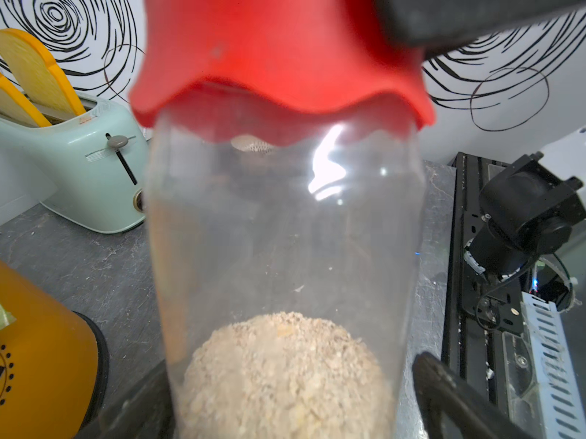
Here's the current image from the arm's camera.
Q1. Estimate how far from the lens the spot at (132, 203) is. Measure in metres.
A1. around 0.394 meters

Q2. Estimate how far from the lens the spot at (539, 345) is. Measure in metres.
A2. around 0.291 meters

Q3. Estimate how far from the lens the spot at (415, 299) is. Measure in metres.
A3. around 0.336 meters

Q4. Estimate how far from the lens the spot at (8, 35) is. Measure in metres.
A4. around 0.324 meters

